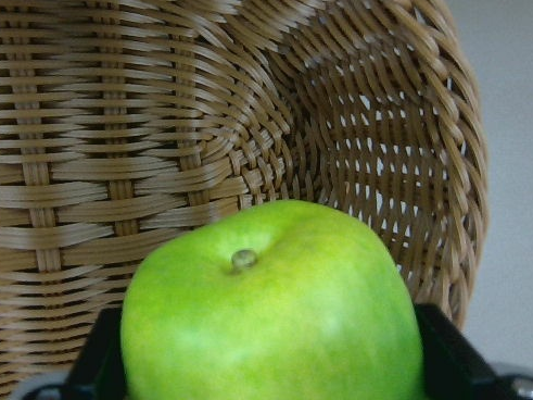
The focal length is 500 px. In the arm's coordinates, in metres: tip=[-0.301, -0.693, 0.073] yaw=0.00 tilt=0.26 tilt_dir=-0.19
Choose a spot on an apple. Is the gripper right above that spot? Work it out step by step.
Apple: pixel (281, 301)
Going straight down, the gripper lands at: (218, 246)
Error right in the picture ≈ -0.008 m (measured parallel to the ground, though from here the point appears right of the landing spot)
Error up in the picture ≈ 0.025 m (measured parallel to the ground, though from here the point appears below the landing spot)
Picture right, in the arm's axes = (cos(yaw), sin(yaw)) = (cos(0.00), sin(0.00)) = (1.000, 0.000)
Picture up, in the arm's axes = (-sin(yaw), cos(yaw)) = (0.000, 1.000)
Move = error right · picture right + error up · picture up = -0.008 · (1.000, 0.000) + 0.025 · (0.000, 1.000) = (-0.008, 0.025) m
Target = tip + move = (-0.301, -0.693) + (-0.008, 0.025) = (-0.309, -0.668) m
Distance to move = √((-0.008)² + 0.025²) = 0.026 m
Lined up (within 0.02 m)? 0.026 ≥ 0.02, so no
